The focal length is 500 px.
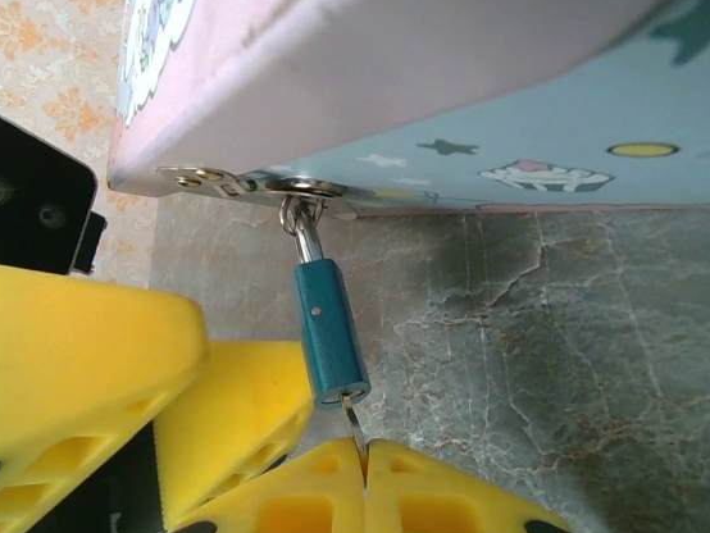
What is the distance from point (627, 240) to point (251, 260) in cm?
20.4

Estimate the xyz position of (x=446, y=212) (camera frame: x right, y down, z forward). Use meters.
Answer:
(0.023, -0.013, 0.123)

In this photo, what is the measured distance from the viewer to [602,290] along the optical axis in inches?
3.53

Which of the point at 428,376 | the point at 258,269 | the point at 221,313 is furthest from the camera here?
the point at 221,313

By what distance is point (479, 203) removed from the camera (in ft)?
0.32

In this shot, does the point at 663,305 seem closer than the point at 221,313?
Yes

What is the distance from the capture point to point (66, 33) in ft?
1.85

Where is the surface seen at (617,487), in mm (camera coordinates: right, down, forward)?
(45, 38, 83)

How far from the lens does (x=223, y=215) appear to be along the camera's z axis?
32.1cm

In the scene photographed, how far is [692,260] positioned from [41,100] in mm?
649

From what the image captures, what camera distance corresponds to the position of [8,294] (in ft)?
0.26

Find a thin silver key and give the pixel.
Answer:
(353,424)

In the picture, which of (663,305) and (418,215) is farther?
(418,215)

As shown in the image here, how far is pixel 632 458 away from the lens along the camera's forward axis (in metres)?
0.08

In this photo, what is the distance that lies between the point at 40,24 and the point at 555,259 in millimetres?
644

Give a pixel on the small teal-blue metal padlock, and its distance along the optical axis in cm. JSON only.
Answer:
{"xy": [328, 332], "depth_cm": 8.8}

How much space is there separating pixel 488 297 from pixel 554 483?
41mm

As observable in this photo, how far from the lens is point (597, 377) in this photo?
8.9cm

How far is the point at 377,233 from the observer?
159 mm

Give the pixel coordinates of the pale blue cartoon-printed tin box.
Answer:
(491, 89)
